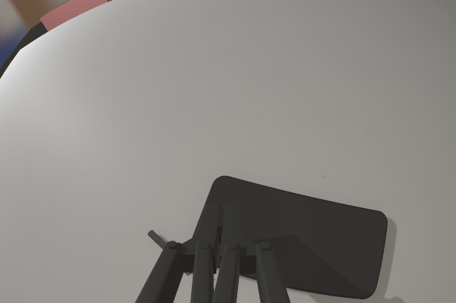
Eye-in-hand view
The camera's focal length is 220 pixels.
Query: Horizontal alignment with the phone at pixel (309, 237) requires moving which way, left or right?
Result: right
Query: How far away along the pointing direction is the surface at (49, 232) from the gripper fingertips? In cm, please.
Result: 0.9
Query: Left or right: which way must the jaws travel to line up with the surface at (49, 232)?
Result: left
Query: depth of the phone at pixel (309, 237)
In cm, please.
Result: 13.8
